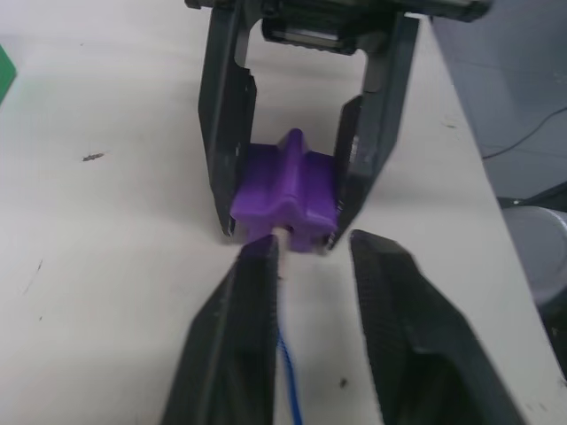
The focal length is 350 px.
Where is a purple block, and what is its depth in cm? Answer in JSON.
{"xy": [286, 188], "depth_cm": 9.9}
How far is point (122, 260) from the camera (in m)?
0.110
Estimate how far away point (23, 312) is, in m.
0.100
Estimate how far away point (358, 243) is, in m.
0.089
